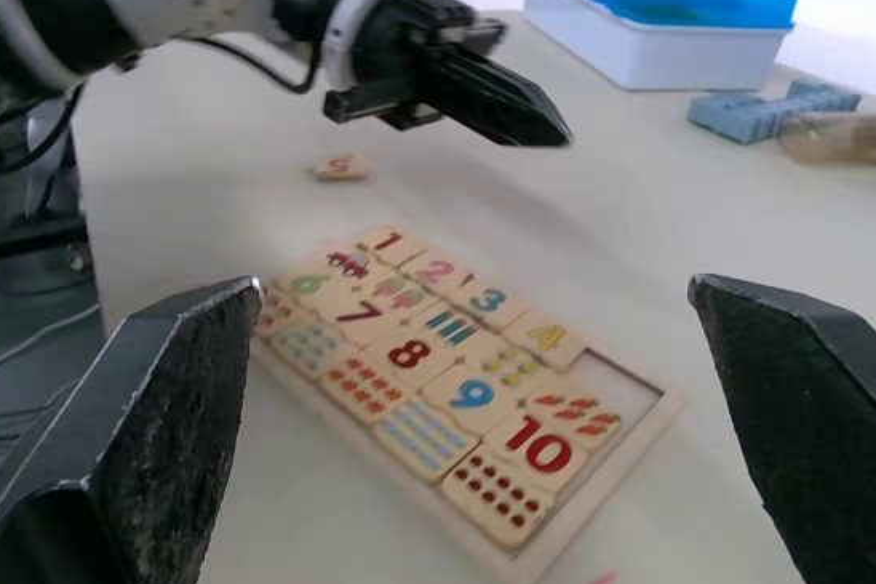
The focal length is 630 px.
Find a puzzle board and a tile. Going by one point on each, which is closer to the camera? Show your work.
Puzzle board: at (496, 412), depth ≈ 26.3 cm
Tile: at (491, 492), depth ≈ 23.1 cm
Depths: 23.1 < 26.3
Closer to the camera: tile
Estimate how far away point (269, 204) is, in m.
0.41
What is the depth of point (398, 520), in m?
0.22
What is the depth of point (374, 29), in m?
0.29
